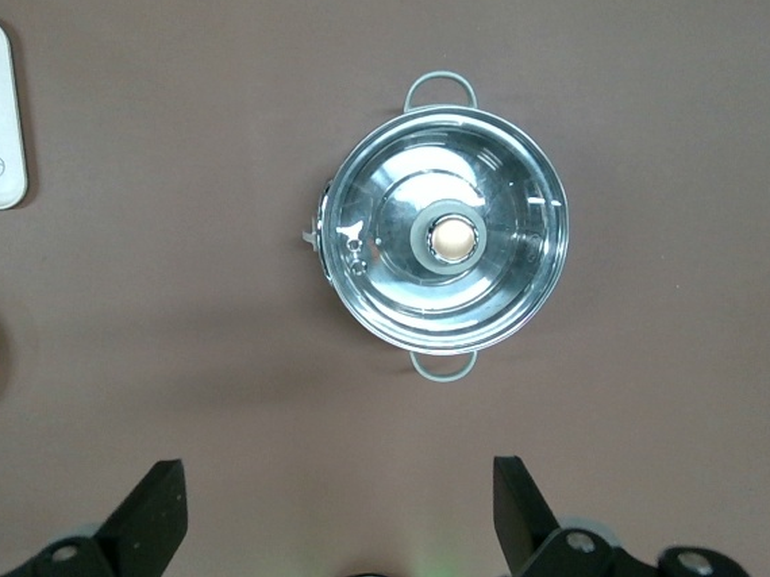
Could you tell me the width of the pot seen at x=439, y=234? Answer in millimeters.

241 millimeters

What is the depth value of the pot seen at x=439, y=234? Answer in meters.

0.463 meters

